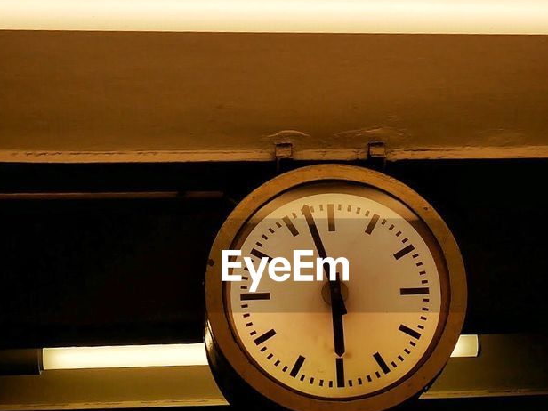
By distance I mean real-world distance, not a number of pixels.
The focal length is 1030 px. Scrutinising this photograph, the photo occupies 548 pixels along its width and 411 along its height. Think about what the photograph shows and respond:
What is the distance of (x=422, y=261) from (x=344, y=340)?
0.99 ft

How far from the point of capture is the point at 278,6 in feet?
8.45

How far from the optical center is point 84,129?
327 cm

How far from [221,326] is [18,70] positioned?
1.15 meters

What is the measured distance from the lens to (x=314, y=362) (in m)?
2.60

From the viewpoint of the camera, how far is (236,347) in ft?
8.46

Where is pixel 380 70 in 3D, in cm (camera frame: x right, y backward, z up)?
(34, -326, 42)

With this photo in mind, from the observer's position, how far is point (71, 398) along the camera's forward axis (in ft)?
18.4

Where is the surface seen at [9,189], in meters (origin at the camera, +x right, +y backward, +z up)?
(-0.85, -3.41, 0.05)

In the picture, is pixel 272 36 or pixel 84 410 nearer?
pixel 272 36

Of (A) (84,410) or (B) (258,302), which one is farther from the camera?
(A) (84,410)

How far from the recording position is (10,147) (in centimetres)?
324

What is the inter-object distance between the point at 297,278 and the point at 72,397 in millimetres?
3256

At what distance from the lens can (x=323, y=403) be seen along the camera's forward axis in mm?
2522

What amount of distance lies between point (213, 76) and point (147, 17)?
685 millimetres

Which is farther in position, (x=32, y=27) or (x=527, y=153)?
(x=527, y=153)

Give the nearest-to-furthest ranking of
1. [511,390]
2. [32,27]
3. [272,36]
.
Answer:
[32,27]
[272,36]
[511,390]

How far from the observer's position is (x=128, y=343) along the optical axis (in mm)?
4156

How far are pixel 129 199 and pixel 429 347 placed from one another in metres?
1.40

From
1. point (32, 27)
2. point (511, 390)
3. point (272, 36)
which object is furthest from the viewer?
point (511, 390)

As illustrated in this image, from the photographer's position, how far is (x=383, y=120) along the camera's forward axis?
328 cm

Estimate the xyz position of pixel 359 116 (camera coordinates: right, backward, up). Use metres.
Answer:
(0.27, -3.27, 0.28)

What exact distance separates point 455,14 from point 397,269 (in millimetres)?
673
